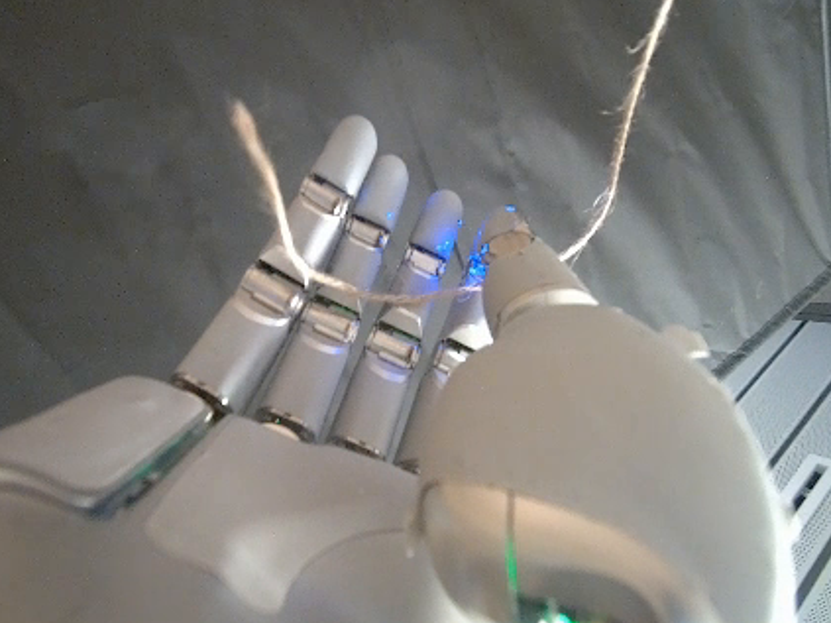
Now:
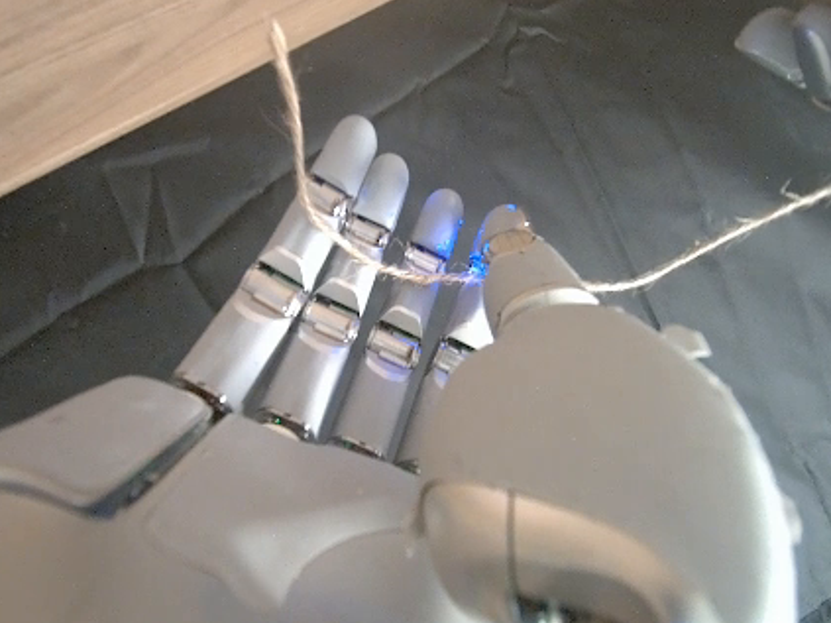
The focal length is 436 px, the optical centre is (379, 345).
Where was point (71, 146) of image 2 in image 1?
out of view
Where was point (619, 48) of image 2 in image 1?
out of view
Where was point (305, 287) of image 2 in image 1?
moved
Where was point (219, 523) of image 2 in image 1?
on the gripper
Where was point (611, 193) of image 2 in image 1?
[414, 84]
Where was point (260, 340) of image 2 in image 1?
moved
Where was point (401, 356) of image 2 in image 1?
moved
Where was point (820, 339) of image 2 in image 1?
[589, 265]
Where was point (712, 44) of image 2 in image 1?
out of view
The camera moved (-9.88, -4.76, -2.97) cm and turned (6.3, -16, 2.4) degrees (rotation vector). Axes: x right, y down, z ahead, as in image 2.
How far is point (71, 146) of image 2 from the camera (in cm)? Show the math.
In image 1: out of view, so can't triangulate
Depth ~ 35.1 cm
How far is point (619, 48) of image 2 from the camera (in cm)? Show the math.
In image 1: out of view, so can't triangulate
Depth ~ 46.0 cm
